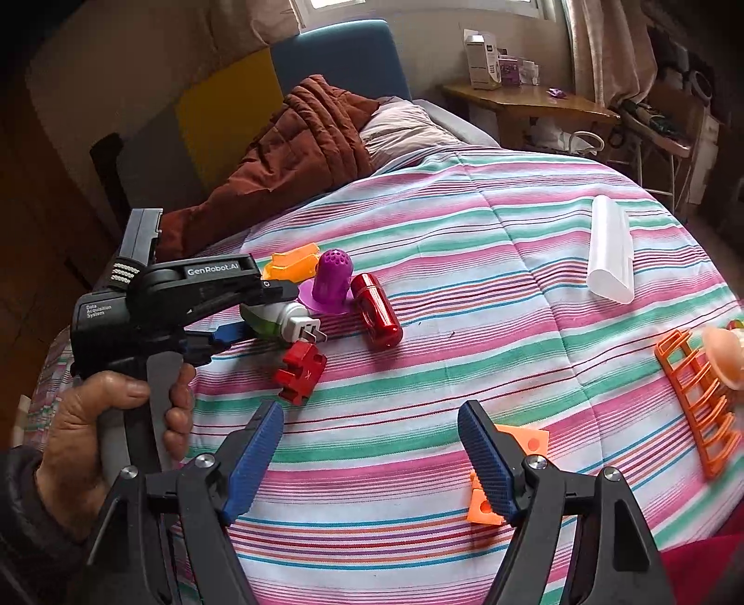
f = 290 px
Query: If the robot shifts sideways to the camera's right, does it go away from or toward the white tube case @ [609, 252]?
Result: Toward.
Query: If an object sitting exactly at the photo's centre swapped places with the white tube case @ [609, 252], which way would that object move, right or left?
Result: Right.
